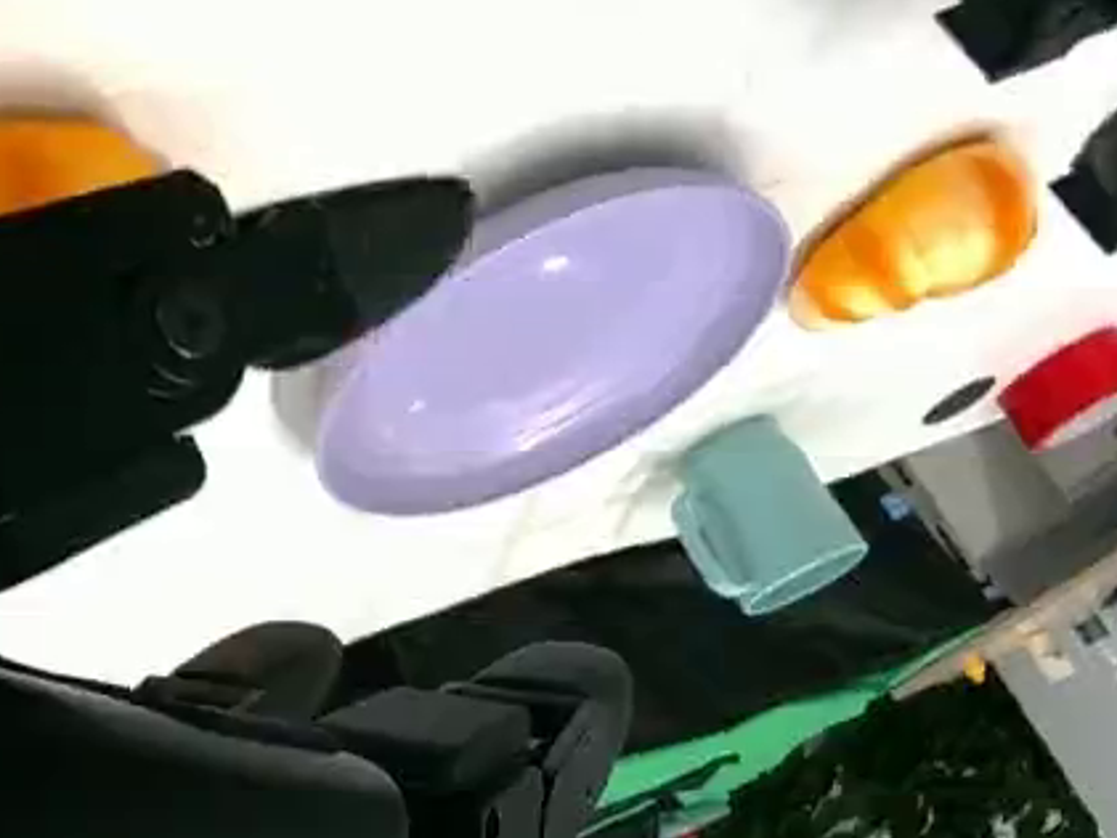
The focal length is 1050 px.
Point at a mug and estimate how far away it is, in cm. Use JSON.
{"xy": [765, 534], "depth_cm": 57.3}
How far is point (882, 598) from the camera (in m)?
1.175
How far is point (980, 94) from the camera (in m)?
0.394
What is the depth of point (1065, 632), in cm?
232.5
